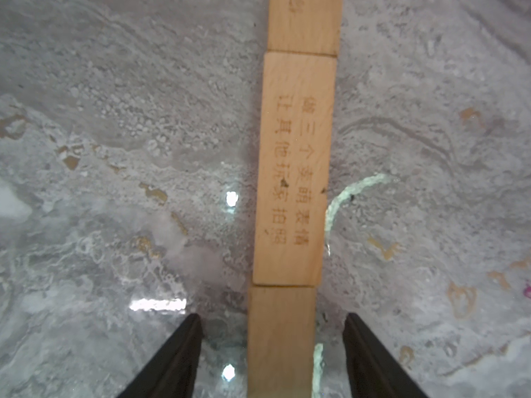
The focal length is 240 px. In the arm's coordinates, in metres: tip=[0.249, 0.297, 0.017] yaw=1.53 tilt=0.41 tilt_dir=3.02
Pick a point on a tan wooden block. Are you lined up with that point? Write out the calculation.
Tan wooden block: pixel (305, 10)
Going straight down, the gripper lands at: (271, 328)
Gap right in the image ≈ 0.010 m
Gap up in the image ≈ 0.107 m
Image right, in the arm's axes = (cos(yaw), sin(yaw)) = (cos(1.53), sin(1.53)) = (0.041, 0.999)
Image up, in the arm's axes = (-sin(yaw), cos(yaw)) = (-0.999, 0.041)
Move = gap right × image right + gap up × image up = 0.010 × (0.041, 0.999) + 0.107 × (-0.999, 0.041) = (-0.106, 0.014) m
Goal = tip + move = (0.249, 0.297) + (-0.106, 0.014) = (0.143, 0.311) m
Distance to move = √((-0.106)² + 0.014²) = 0.107 m
Lined up (within 0.02 m)? 0.107 ≥ 0.02, so no
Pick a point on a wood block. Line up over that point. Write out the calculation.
Wood block: pixel (298, 78)
Going straight down, the gripper lands at: (271, 328)
Gap right in the image ≈ 0.007 m
Gap up in the image ≈ 0.087 m
Image right, in the arm's axes = (cos(yaw), sin(yaw)) = (cos(1.53), sin(1.53)) = (0.041, 0.999)
Image up, in the arm's axes = (-sin(yaw), cos(yaw)) = (-0.999, 0.041)
Move = gap right × image right + gap up × image up = 0.007 × (0.041, 0.999) + 0.087 × (-0.999, 0.041) = (-0.087, 0.011) m
Goal = tip + move = (0.249, 0.297) + (-0.087, 0.011) = (0.162, 0.308) m
Distance to move = √((-0.087)² + 0.011²) = 0.088 m
Lined up already (within 0.02 m)? 0.088 ≥ 0.02, so no
